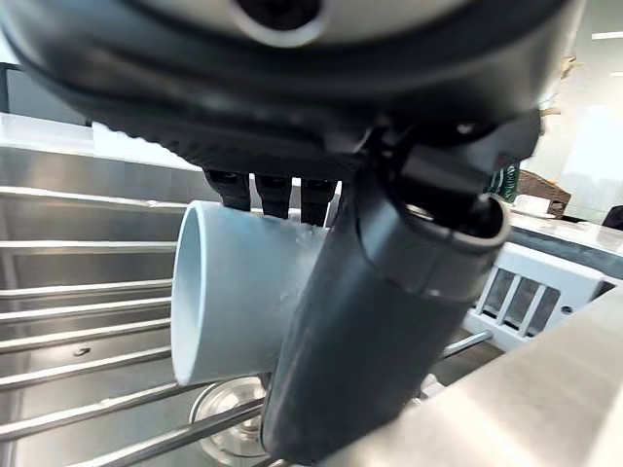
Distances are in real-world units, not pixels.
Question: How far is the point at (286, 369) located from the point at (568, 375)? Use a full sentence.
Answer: The distance separating the point at (286, 369) and the point at (568, 375) is roughly 8cm.

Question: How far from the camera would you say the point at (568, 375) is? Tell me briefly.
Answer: The depth of the point at (568, 375) is 8cm.

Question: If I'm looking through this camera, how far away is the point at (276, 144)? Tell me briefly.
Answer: The point at (276, 144) appears at a camera distance of 6cm.

